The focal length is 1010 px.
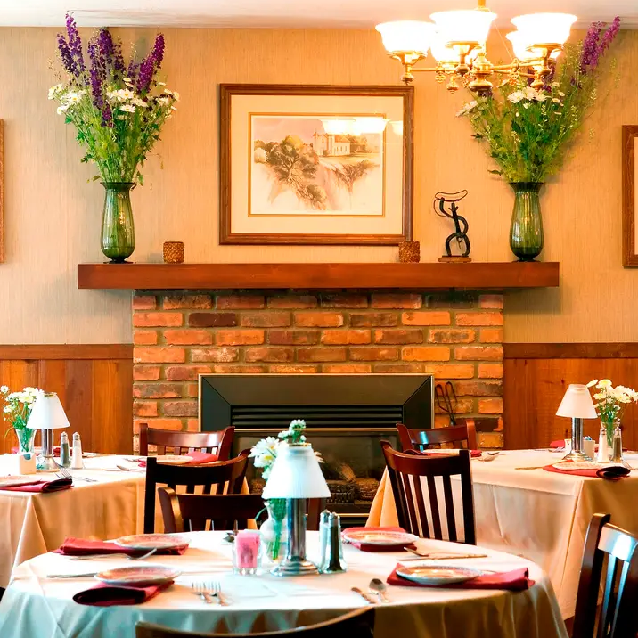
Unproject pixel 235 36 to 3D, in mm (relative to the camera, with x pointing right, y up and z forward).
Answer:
(-477, 1621, 5754)

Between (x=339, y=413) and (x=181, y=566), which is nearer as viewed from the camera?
(x=181, y=566)

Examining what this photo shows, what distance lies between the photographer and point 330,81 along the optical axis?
5.76 meters

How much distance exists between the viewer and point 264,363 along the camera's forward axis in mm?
5662

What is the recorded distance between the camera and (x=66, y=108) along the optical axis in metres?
5.37

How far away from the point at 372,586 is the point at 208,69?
160 inches

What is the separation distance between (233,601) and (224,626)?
0.31ft

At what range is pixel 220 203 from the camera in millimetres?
5740

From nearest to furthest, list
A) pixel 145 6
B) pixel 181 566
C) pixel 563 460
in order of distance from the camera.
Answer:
pixel 181 566, pixel 563 460, pixel 145 6

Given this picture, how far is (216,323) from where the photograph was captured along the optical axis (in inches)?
222

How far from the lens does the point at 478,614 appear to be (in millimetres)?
2231

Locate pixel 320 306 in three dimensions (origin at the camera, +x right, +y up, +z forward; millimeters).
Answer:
(8, 68, 5683)

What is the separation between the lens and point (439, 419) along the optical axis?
18.7 ft

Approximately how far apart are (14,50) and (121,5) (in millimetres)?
796

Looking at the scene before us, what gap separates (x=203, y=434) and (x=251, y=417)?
3.03 feet

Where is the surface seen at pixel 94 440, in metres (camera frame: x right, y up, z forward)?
(-1.29, -0.70, 5.76)

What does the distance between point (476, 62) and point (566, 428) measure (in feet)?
8.91

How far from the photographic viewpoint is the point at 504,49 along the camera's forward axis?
5.83m

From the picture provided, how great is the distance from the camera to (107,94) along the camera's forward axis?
212 inches

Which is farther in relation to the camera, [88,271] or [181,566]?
[88,271]

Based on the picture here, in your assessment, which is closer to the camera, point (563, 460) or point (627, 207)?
point (563, 460)

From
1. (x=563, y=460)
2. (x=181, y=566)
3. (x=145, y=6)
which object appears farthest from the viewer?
(x=145, y=6)

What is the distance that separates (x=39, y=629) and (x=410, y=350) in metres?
3.67
